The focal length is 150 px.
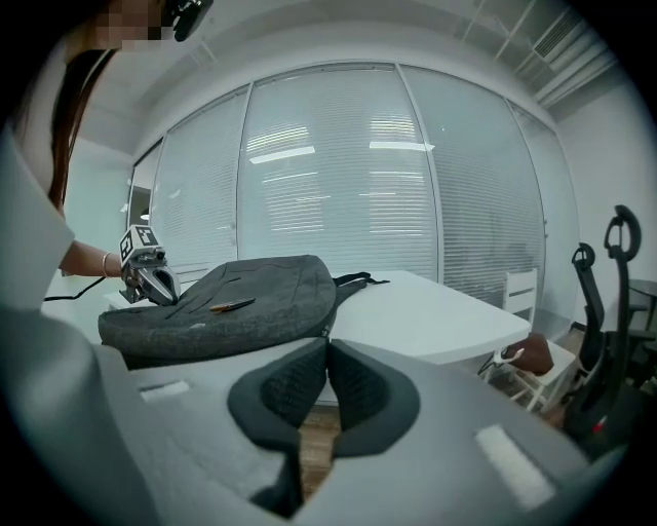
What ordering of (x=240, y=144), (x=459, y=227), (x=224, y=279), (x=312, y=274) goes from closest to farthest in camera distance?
(x=312, y=274) < (x=224, y=279) < (x=459, y=227) < (x=240, y=144)

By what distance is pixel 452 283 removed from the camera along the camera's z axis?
27.05 inches

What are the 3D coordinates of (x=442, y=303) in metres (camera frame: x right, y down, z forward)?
(0.226, 0.082, 0.263)

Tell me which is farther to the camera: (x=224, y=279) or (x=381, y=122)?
(x=381, y=122)

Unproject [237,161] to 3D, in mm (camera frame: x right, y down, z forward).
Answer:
(-564, -618, 771)

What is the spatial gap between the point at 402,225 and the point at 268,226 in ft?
2.252

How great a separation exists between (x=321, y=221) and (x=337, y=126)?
0.558 meters

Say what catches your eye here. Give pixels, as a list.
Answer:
- backpack (226,304)

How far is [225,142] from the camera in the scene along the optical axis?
0.776 m

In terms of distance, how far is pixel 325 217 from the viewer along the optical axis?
74.2cm

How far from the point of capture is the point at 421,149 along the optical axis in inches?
25.74

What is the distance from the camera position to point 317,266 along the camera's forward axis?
34.7 centimetres

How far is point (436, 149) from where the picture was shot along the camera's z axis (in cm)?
63.8

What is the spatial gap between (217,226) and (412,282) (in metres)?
1.057

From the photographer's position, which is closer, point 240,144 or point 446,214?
point 446,214

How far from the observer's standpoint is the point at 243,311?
183 millimetres

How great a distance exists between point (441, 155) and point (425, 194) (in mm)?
279

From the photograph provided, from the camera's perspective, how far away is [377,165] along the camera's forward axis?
0.693 m
